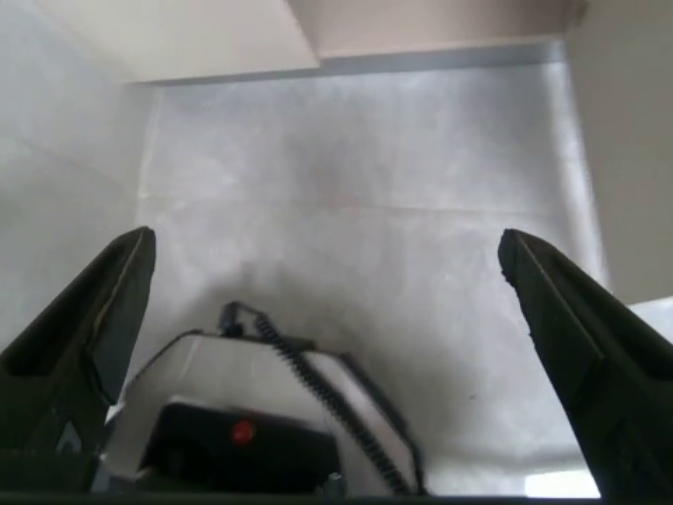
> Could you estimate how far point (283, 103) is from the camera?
36.7 inches
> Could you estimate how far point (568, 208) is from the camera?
30.3 inches
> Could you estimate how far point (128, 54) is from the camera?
31.0 inches
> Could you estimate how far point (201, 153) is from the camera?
38.0 inches
